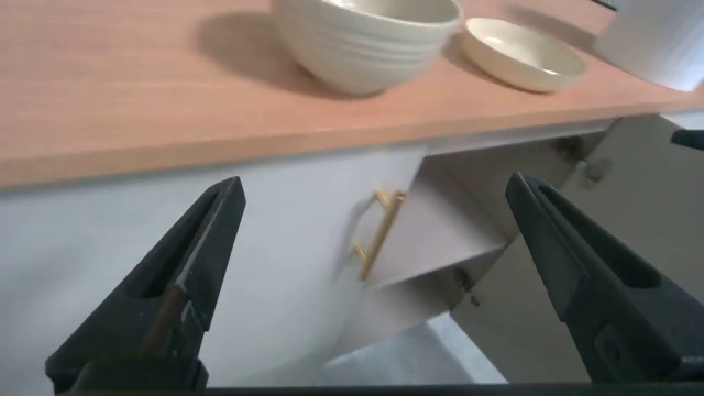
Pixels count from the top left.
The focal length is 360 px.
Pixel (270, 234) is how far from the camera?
Roughly 0.34 m.

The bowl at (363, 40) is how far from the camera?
Roughly 0.23 m.

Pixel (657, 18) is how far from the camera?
Roughly 0.48 m.

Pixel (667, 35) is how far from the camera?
Roughly 0.48 m.

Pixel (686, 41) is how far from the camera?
Roughly 0.47 m.

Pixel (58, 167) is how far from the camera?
Roughly 0.19 m.

